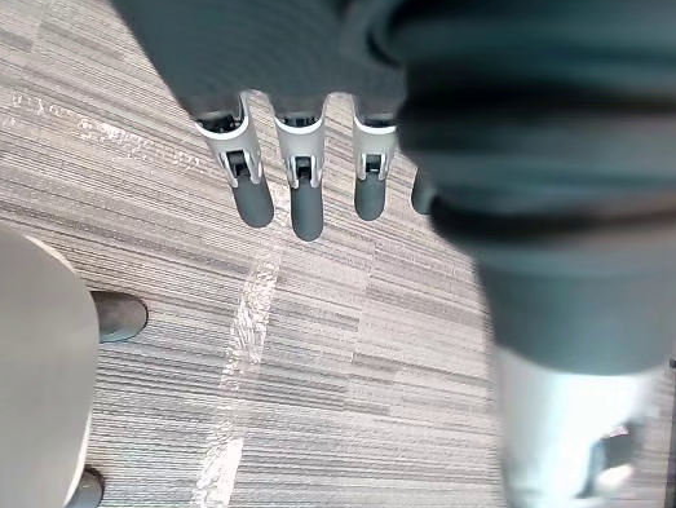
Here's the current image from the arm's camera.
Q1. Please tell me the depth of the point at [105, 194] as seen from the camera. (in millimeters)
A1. 485 mm

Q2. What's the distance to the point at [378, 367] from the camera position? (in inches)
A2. 25.1 in

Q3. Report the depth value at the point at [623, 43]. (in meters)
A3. 0.047 m

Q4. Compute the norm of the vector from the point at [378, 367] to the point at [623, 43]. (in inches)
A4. 24.7 in

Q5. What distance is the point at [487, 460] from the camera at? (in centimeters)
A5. 73.7 cm

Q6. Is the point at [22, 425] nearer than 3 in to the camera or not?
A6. No

